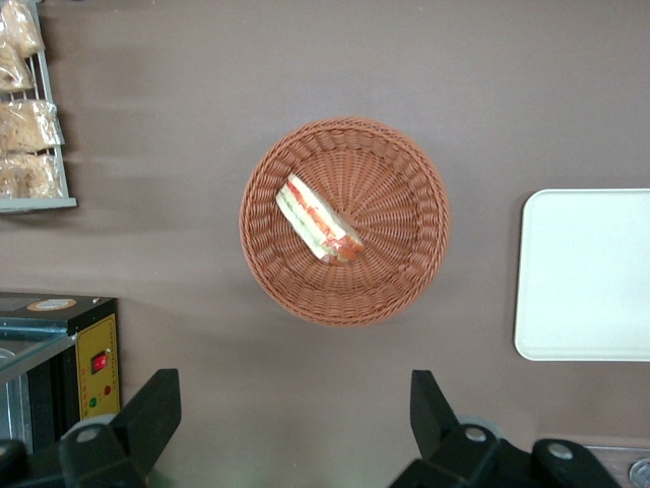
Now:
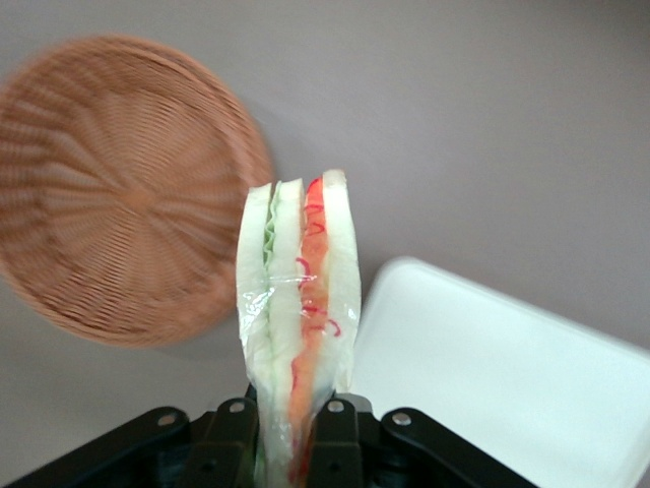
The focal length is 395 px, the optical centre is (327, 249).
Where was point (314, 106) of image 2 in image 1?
[433, 115]
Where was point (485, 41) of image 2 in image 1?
[535, 22]
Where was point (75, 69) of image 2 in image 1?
[285, 155]
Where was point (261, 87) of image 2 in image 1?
[394, 118]
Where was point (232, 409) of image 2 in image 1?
on the gripper
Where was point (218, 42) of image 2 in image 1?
[356, 101]
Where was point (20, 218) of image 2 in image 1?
[274, 265]
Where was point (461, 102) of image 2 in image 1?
[533, 70]
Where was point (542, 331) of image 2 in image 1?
out of view
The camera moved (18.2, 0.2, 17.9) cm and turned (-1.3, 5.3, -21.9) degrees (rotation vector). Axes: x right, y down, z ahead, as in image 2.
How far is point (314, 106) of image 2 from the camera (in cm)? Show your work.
Same point in image 1: (433, 115)
Lens distortion: small
Corrected for the turn = (433, 115) rotated by (1.3, -5.3, 21.9) degrees = (439, 150)
Disparity in x = 439 − 314 = 125 px
Pixels from centre = 439 − 327 = 112 px
Depth = (focal length × move right − pixels from centre × move ahead) / disparity = (395 × 18.2 − 112 × 17.9) / 125 = (7189 − 2004.8) / 125 = 5184.2 / 125 = 41.5 cm
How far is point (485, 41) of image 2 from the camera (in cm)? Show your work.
Same point in image 1: (535, 22)
Lens distortion: small
Corrected for the turn = (535, 22) rotated by (1.3, -5.3, 21.9) degrees = (560, 106)
Disparity in x = 560 − 485 = 75 px
Pixels from centre = 560 − 327 = 233 px
Depth = (focal length × move right − pixels from centre × move ahead) / disparity = (395 × 18.2 − 233 × 17.9) / 75 = (7189 − 4170.7) / 75 = 3018.3 / 75 = 40.2 cm
